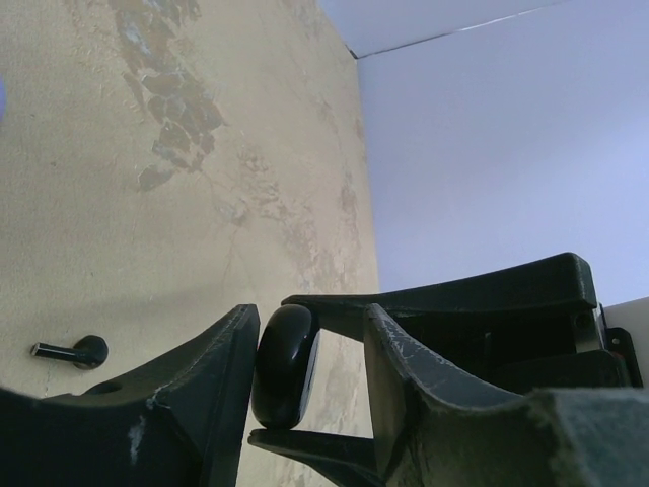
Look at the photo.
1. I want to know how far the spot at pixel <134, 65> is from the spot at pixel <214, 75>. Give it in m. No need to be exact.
0.09 meters.
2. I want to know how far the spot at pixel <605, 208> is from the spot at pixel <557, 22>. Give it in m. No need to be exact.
0.35 meters.
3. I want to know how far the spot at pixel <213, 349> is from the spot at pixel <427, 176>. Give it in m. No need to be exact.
0.73 meters.
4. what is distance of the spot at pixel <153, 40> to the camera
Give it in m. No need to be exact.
0.26 meters.
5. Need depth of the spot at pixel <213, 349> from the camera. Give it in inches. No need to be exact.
4 inches.
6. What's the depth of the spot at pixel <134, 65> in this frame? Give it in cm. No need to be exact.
24 centimeters.
